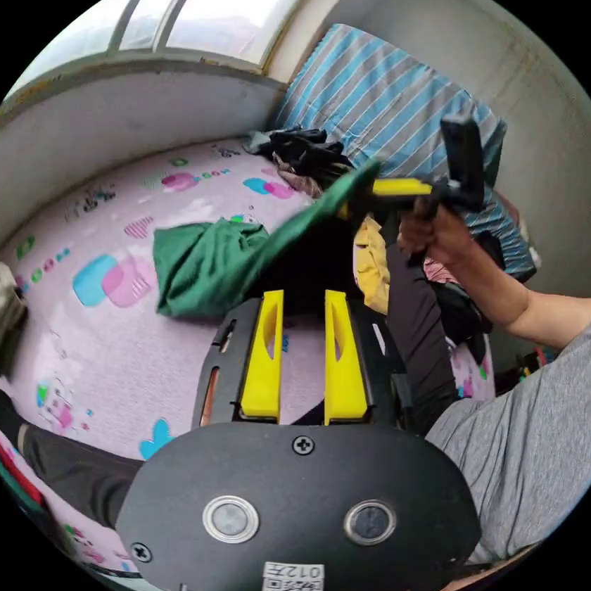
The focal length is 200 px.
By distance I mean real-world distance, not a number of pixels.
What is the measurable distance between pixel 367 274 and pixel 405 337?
11.56 inches

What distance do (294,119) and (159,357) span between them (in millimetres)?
1598

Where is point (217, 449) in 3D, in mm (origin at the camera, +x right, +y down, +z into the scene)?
(-22, 44, 44)

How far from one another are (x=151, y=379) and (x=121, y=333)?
0.141m

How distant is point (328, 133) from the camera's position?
41.52 inches

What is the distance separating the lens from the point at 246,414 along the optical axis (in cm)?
6.2

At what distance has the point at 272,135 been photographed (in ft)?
2.903

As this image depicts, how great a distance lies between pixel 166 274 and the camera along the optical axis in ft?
1.486

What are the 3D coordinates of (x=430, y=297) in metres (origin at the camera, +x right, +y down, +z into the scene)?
(0.472, 0.006, 0.598)

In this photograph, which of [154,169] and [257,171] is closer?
[154,169]

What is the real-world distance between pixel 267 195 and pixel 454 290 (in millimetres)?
1091

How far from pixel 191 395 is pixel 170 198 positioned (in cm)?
70.6

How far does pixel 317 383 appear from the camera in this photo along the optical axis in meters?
0.496

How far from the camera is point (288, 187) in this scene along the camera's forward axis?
968mm

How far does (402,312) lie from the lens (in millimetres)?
620

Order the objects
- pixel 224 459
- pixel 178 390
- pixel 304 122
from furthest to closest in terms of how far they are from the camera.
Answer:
pixel 304 122
pixel 178 390
pixel 224 459

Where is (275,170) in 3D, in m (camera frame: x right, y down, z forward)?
(-0.120, -0.736, 1.034)

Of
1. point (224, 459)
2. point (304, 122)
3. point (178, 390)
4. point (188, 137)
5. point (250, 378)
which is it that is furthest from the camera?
point (304, 122)

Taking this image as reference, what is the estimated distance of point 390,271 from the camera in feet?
2.488

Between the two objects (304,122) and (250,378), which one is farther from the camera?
(304,122)

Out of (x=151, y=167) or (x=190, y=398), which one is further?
(x=151, y=167)

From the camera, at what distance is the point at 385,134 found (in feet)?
2.980

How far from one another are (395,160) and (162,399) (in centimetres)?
154.9
